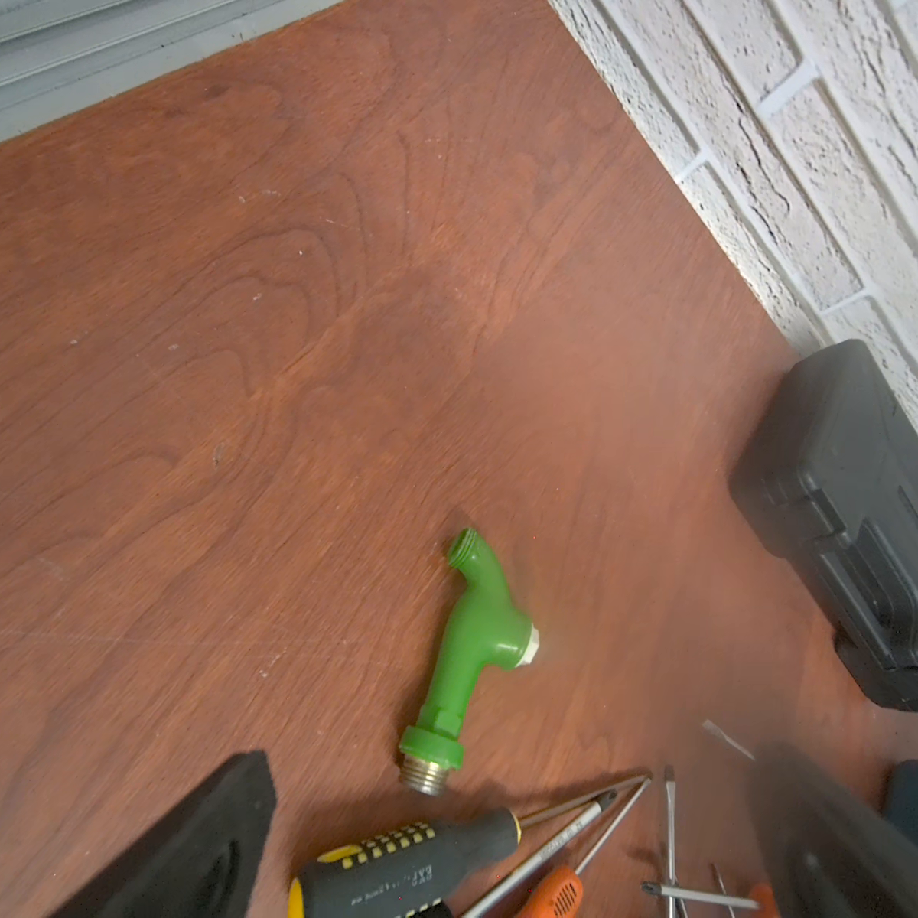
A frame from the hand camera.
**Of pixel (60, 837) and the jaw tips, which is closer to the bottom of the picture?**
pixel (60, 837)

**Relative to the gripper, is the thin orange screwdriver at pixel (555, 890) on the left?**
no

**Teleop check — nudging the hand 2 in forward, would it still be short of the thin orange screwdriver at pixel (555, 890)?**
yes

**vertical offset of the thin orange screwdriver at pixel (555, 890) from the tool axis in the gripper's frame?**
7.0 in down

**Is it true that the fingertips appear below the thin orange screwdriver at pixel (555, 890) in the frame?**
no

